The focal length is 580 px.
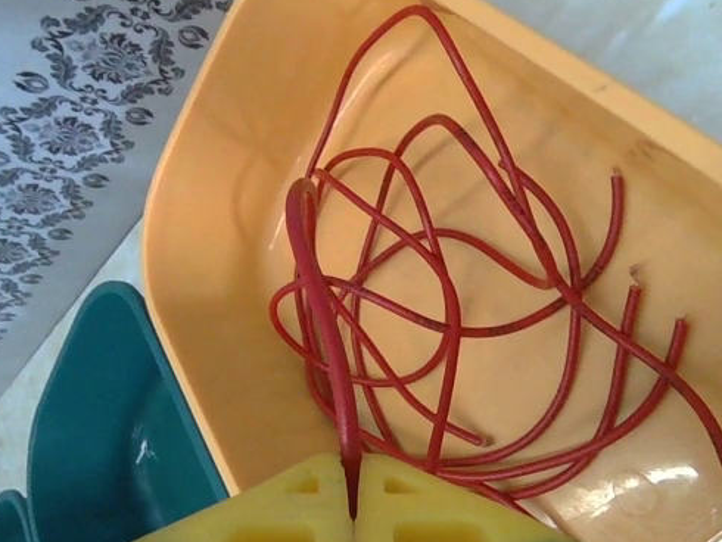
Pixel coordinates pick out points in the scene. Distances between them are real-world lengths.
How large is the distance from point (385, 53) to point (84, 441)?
0.894 ft

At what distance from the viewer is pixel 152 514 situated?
0.335 m

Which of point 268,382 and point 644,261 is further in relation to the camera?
point 268,382

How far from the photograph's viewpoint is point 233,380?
22.7 cm

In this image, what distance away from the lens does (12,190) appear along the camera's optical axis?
334mm

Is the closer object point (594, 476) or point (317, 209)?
point (594, 476)

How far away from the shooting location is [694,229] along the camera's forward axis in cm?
15.8

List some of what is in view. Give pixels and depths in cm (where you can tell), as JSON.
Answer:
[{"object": "red cables", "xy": [448, 277]}, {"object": "yellow tub", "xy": [205, 203], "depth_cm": 25.7}]

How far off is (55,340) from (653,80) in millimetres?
476

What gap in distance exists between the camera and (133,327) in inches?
11.92

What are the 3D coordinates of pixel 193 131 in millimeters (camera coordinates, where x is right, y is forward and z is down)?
(-69, 237, -58)

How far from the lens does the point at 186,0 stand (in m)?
0.267

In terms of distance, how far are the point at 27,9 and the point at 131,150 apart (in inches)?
4.03

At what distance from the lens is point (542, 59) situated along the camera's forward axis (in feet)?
0.423

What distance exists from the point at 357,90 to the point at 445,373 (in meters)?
0.125

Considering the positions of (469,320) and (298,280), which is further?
(298,280)

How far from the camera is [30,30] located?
25.4 centimetres

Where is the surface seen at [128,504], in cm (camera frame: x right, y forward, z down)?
(-13.8, 33.9, 13.9)
